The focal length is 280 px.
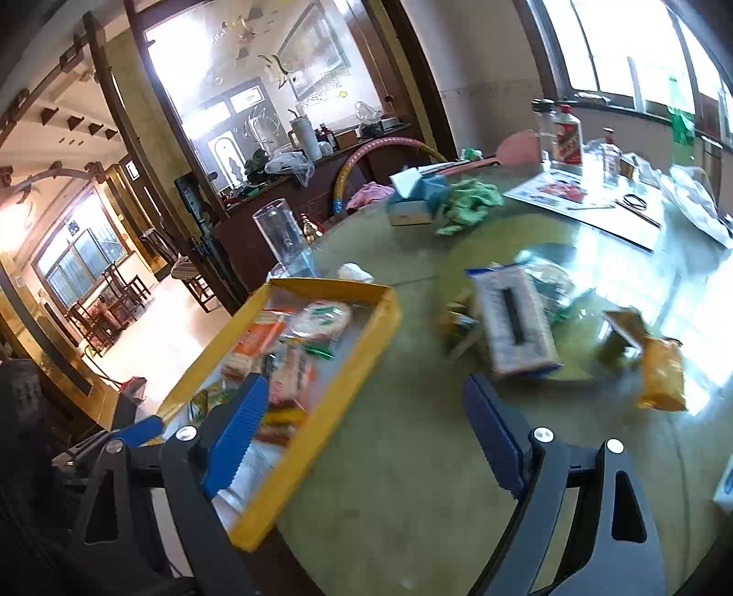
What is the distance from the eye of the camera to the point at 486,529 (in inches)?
6.05

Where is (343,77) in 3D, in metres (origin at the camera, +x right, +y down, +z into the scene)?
(-0.117, -1.327, 1.269)

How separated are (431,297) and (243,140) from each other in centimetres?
136.1

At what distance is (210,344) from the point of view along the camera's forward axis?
35.3 centimetres

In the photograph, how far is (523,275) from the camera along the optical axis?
0.788ft

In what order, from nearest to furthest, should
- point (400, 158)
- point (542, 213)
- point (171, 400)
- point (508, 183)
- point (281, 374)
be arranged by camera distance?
point (281, 374) → point (171, 400) → point (542, 213) → point (508, 183) → point (400, 158)

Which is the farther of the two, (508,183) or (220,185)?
(220,185)

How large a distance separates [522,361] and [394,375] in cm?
14.3

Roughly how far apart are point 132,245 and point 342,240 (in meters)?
5.231

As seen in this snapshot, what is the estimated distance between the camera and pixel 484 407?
0.088 meters

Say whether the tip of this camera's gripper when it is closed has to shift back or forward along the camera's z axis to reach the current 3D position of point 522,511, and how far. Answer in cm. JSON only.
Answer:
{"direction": "back", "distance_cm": 8.5}

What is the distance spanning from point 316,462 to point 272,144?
4.869 ft

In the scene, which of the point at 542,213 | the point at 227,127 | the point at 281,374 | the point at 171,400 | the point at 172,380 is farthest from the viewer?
the point at 172,380

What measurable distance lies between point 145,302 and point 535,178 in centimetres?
499.0

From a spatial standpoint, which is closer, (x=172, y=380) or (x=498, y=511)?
(x=498, y=511)

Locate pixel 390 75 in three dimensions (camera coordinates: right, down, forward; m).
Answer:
(0.160, -1.347, 1.273)

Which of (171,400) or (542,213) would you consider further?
(542,213)

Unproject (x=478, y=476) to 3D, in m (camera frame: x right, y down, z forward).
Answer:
(0.098, 0.148, 0.192)

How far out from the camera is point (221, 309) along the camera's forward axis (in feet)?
7.402

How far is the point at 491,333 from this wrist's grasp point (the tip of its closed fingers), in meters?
0.151

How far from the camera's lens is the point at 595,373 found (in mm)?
193

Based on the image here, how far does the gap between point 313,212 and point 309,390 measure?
1.230 m

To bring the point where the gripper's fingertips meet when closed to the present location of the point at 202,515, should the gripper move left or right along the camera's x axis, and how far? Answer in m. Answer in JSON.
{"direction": "left", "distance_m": 0.038}

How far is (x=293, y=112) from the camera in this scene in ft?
3.962

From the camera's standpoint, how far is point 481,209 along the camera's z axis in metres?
0.429

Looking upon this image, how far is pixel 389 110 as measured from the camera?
4.799ft

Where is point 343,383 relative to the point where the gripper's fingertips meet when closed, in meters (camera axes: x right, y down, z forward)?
(-0.019, 0.036, 0.114)
